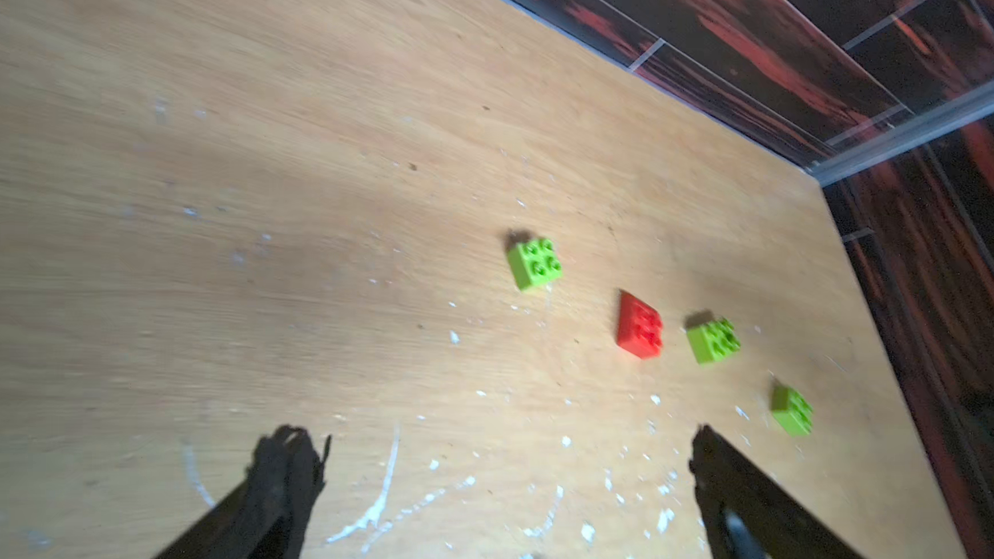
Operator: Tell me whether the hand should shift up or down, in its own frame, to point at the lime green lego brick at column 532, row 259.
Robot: down
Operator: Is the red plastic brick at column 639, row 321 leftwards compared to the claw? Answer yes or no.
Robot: no
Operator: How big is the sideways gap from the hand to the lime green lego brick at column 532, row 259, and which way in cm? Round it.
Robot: 3 centimeters to the right
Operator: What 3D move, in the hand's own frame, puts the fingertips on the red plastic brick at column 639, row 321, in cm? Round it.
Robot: 12 centimeters to the right; 13 centimeters down; 21 centimeters forward
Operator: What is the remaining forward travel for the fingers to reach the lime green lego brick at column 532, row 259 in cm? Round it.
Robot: 20 centimeters
